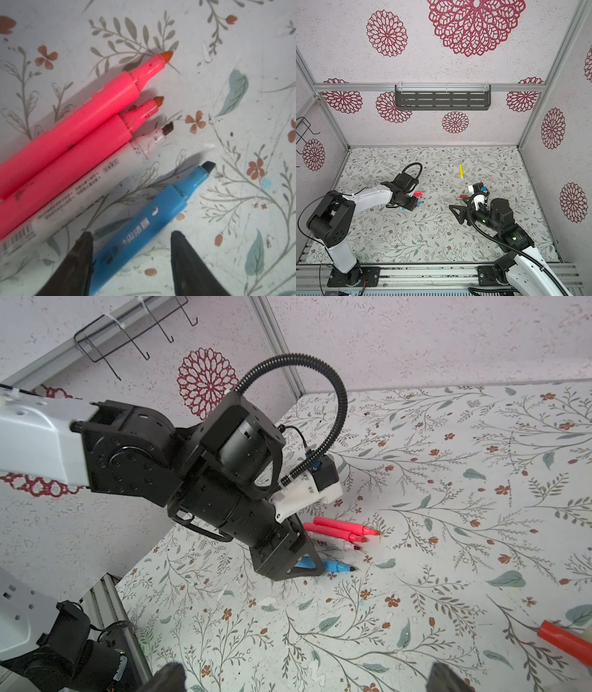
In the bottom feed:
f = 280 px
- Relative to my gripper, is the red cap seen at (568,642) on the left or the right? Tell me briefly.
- My answer: right.
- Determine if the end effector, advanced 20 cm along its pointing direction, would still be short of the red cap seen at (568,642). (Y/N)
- N
